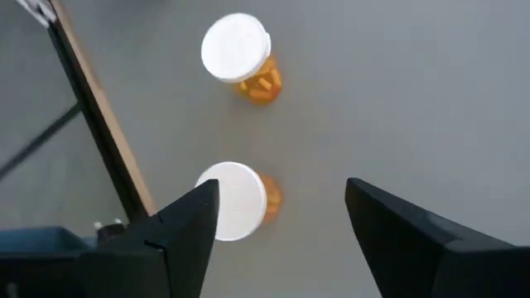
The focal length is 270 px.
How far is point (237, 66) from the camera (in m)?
0.164
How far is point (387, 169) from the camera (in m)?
0.189
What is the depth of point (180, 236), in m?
0.068
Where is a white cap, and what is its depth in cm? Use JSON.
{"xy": [236, 41], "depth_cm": 16.7}
